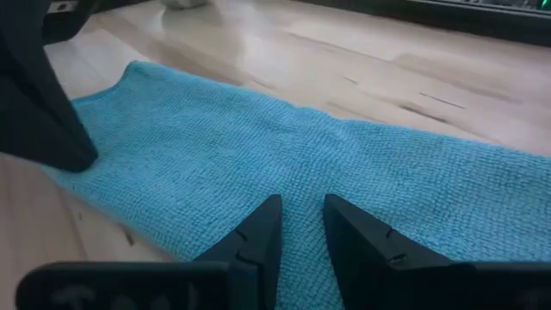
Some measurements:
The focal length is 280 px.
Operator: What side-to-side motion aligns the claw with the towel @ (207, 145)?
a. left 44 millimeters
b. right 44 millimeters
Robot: a.
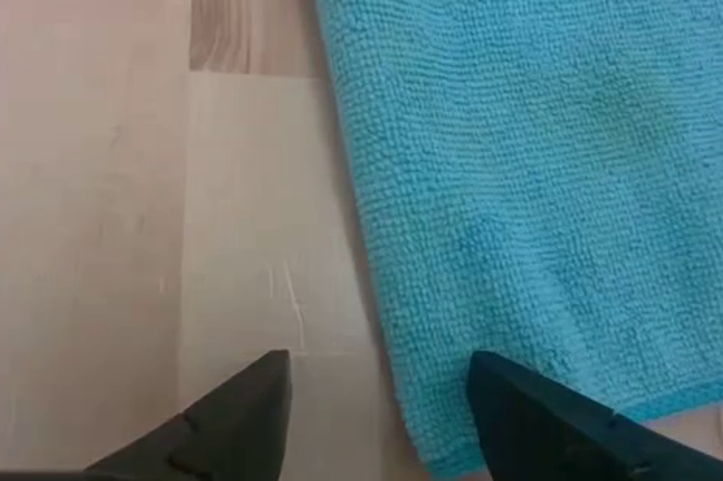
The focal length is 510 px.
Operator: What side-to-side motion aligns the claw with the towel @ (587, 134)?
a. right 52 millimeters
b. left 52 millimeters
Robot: a.
